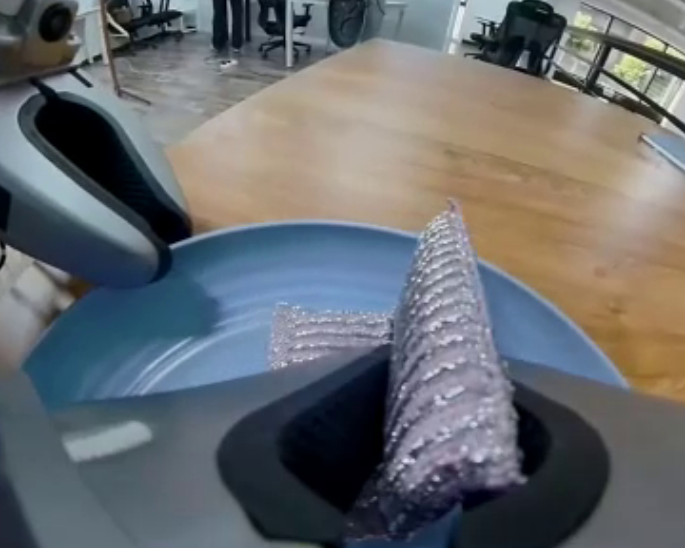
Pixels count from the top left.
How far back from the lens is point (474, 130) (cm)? 27.3 cm
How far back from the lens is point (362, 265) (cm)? 13.7 cm
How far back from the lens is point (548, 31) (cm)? 127.3 cm
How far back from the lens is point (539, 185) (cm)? 21.3 cm
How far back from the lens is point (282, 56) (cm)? 267.6 cm
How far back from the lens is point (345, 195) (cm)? 20.1 cm
